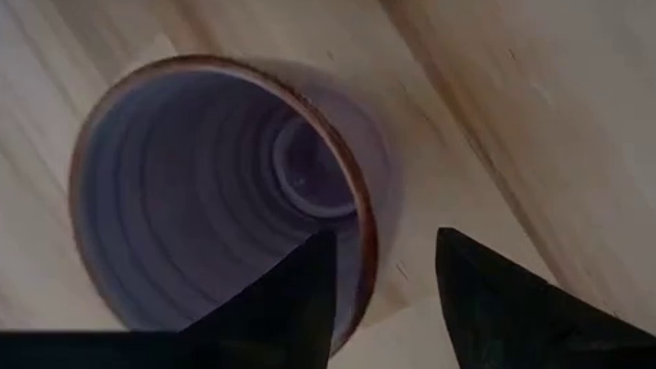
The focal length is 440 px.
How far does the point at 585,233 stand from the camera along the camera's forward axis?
16.2 cm

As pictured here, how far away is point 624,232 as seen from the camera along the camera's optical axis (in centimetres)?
15.7

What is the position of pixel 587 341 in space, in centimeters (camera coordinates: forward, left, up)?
(5.5, -3.3, -2.0)

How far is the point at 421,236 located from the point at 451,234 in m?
0.090

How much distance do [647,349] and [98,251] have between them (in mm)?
130

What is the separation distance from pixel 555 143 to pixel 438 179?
0.046 metres

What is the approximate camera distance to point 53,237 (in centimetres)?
26.8

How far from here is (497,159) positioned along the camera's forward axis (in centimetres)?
16.9

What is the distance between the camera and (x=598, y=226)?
0.159 metres

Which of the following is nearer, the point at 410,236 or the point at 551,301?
the point at 551,301

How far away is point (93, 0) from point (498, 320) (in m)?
0.235

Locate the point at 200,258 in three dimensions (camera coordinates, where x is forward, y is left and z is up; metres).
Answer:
(0.153, 0.043, -0.025)

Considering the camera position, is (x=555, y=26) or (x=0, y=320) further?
(x=0, y=320)

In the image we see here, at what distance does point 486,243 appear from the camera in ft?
0.579

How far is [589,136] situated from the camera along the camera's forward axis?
0.154 m

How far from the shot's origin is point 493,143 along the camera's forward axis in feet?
0.550

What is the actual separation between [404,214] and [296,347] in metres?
0.130

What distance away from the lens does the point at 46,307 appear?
0.284 meters

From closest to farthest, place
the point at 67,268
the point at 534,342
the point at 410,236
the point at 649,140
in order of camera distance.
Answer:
1. the point at 534,342
2. the point at 649,140
3. the point at 410,236
4. the point at 67,268

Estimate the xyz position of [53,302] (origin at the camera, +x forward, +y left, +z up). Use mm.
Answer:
(281, 168, -73)

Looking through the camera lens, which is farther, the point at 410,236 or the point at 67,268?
the point at 67,268

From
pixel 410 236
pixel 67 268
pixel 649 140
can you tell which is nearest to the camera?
pixel 649 140

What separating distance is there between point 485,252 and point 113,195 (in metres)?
0.105
